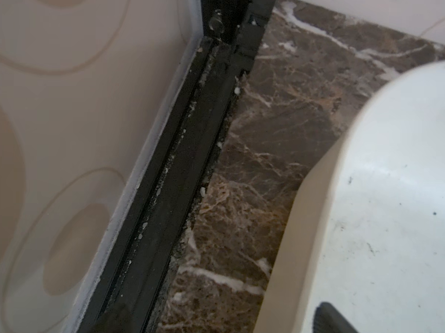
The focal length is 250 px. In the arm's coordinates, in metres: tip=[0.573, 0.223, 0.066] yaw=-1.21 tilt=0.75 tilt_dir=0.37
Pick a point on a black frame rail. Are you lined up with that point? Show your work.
Black frame rail: pixel (173, 192)
Going straight down, the gripper lands at: (220, 297)
Error right in the image ≈ -0.037 m
Error up in the image ≈ 0.066 m
Image right, in the arm's axes = (cos(yaw), sin(yaw)) = (cos(-1.21), sin(-1.21)) = (0.353, -0.936)
Image up, in the arm's axes = (-sin(yaw), cos(yaw)) = (0.936, 0.353)
Move = error right * image right + error up * image up = -0.037 * (0.353, -0.936) + 0.066 * (0.936, 0.353) = (0.049, 0.058) m
New position = tip + move = (0.573, 0.223) + (0.049, 0.058) = (0.622, 0.281) m
Distance to move = sqrt(0.049^2 + 0.058^2) = 0.076 m
Lined up (within 0.02 m)? 0.076 >= 0.02, so no
